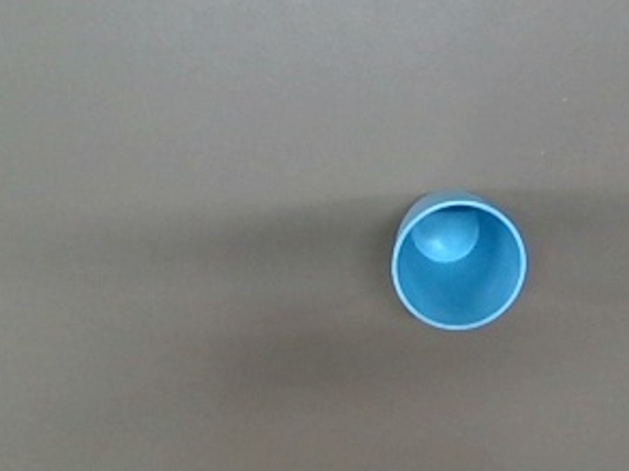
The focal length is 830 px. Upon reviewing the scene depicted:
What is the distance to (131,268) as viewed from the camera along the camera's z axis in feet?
1.922

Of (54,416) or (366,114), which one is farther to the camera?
(54,416)

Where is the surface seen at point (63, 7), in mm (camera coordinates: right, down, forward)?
(-162, -148, 547)

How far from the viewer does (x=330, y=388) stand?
1.960 feet

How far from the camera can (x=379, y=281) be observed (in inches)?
22.77

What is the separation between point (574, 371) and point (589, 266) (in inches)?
3.07

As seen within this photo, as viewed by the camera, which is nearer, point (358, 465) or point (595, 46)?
point (595, 46)

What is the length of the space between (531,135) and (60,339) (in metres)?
0.356

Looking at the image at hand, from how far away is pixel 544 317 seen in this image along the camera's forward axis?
0.577 meters

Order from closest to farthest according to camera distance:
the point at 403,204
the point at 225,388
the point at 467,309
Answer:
1. the point at 467,309
2. the point at 403,204
3. the point at 225,388

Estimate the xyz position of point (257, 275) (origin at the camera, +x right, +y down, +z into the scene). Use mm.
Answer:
(-38, 27, 582)

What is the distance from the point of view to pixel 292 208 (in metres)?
0.570

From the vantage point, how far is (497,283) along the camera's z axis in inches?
20.78

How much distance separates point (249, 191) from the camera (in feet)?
1.867

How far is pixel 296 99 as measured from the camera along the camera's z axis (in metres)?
0.553

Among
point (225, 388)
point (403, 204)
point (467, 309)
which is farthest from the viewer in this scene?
point (225, 388)

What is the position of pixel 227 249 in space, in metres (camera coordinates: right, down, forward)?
(-0.059, 0.009, 0.579)

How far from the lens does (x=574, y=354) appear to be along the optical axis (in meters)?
0.581

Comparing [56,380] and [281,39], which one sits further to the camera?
[56,380]

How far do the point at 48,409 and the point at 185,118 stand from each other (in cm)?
23.3

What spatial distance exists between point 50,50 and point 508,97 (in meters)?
0.303

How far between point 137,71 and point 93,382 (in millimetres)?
222

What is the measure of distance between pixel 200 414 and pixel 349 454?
112 mm
